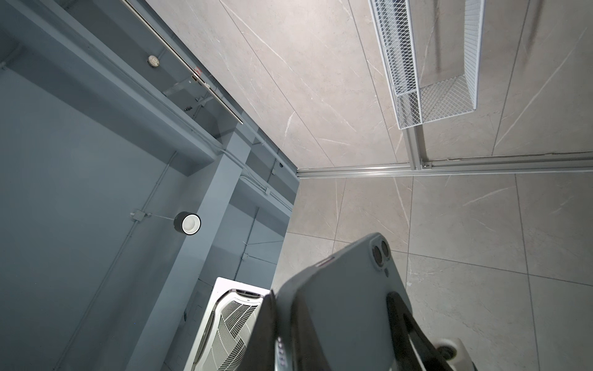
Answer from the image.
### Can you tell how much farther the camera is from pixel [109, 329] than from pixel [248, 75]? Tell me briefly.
Looks like 1.32 m.

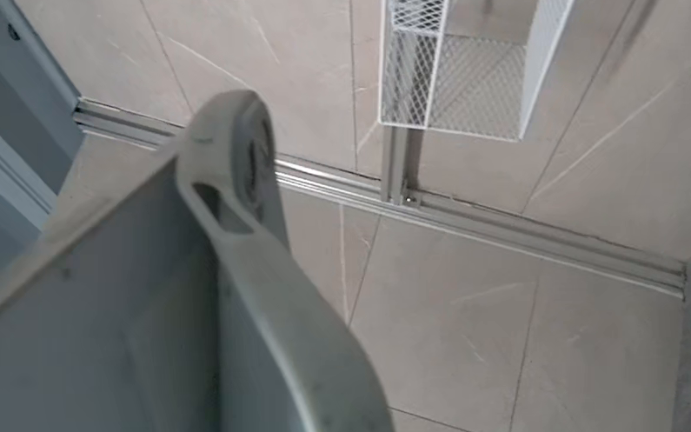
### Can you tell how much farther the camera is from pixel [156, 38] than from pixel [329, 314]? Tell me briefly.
Looks like 0.68 m.

